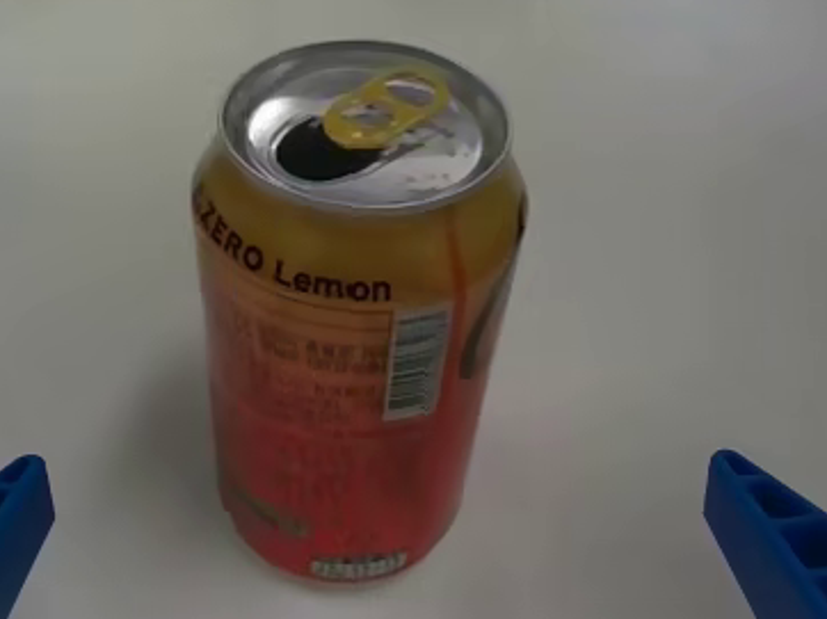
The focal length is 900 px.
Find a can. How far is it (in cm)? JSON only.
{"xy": [355, 252], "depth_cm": 15.7}
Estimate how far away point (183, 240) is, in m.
0.33
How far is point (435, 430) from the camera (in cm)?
19.3
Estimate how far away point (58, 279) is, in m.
0.31
